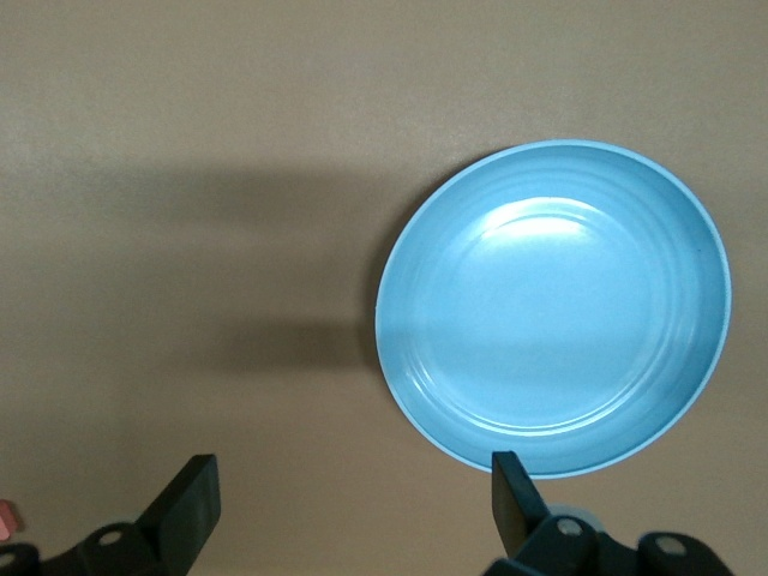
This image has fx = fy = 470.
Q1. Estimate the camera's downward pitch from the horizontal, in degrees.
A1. Roughly 77°.

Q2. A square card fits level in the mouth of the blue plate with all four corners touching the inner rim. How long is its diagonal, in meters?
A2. Roughly 0.189 meters.

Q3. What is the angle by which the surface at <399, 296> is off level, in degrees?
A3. Roughly 37°.

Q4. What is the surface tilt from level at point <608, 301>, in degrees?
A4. Roughly 1°.

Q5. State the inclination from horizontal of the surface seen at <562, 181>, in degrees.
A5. Roughly 20°.

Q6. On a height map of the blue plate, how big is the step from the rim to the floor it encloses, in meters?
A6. Roughly 0.022 meters.

